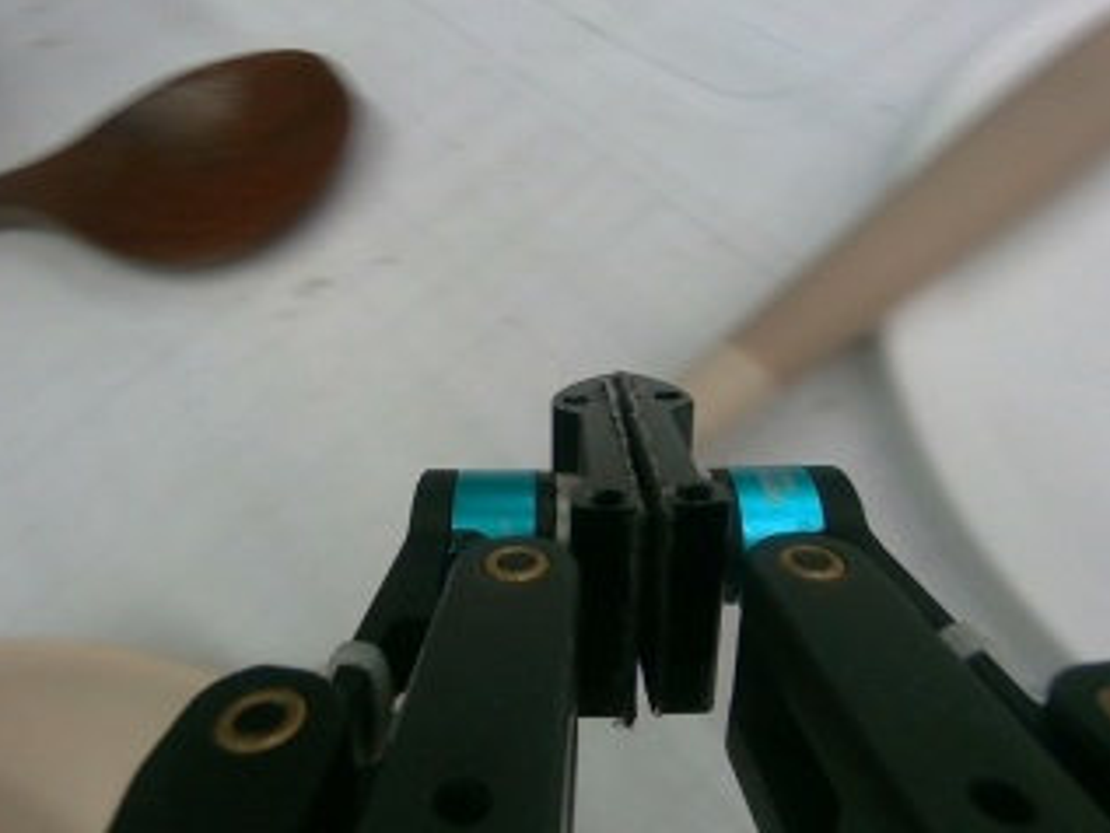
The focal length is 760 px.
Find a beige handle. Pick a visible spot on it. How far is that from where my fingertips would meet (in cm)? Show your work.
Where the fingertips would meet: at (597, 456), depth ≈ 11.2 cm
Beige handle: at (1104, 85), depth ≈ 15.8 cm
Ahead = object depth - fingertip depth = 15.8 - 11.2 = 4.6 cm
Right of the fingertips ≈ 11.0 cm
Down from the fingertips ≈ -7.5 cm
Distance = √(ahead² + right² + down²) = √(4.6² + 11.0² + (-7.5)²) = 14.1 cm
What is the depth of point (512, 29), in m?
0.230
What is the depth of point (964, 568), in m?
0.130
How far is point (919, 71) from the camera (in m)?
0.188
